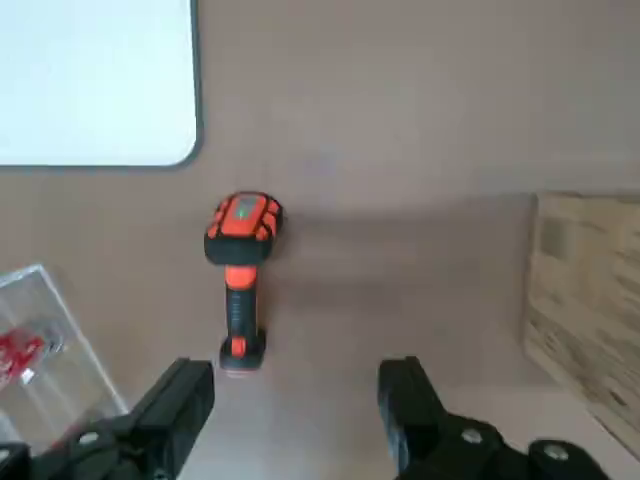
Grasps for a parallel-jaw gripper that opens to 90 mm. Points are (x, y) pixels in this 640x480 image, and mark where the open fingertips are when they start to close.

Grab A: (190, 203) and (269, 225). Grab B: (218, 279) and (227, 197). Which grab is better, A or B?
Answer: B

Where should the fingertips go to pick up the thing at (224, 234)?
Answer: [[201, 228], [280, 247]]

